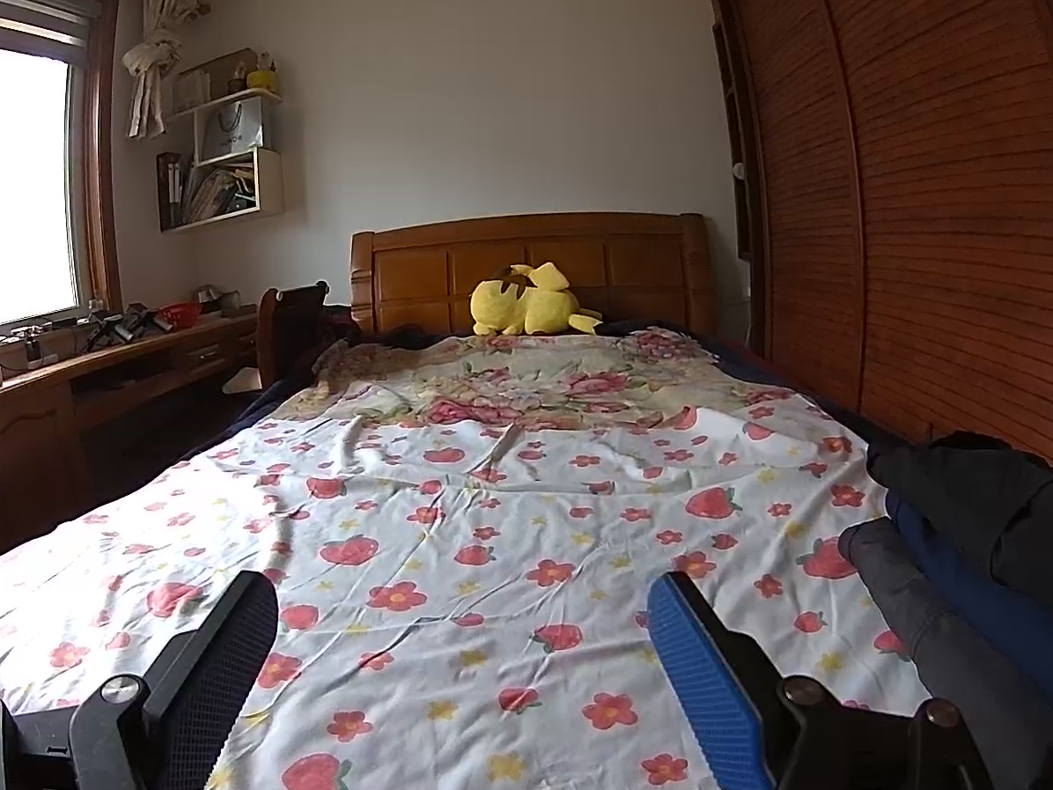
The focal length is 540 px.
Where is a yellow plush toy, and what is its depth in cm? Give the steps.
Position in the image: (535, 301)
Opposite edges: (471, 300), (575, 297)
Size in the image = √((575 − 471)² + (300 − 297)²) = 104 px
True size ≈ 36.4 cm
Distance = focal length × true size ÷ size in the image = 540 × 36.4 ÷ 104 = 189.0 cm
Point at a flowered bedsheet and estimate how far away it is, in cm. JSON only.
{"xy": [462, 783], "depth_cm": 31.2}
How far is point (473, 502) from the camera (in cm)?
77.3
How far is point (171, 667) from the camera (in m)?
0.081
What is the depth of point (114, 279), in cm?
174.0
